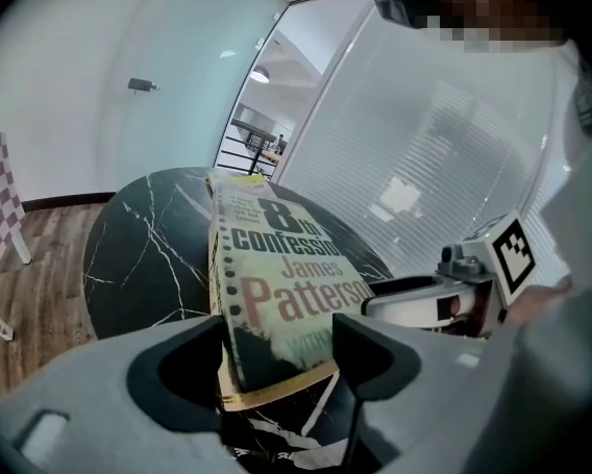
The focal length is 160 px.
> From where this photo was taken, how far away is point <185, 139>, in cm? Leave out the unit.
120.4
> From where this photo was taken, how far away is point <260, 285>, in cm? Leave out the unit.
12.2
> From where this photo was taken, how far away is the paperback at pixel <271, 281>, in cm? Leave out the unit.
12.9
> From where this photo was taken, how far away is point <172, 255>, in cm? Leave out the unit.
17.1
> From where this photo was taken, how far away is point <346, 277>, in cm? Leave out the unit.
17.3
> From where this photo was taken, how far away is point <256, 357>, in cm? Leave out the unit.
8.7
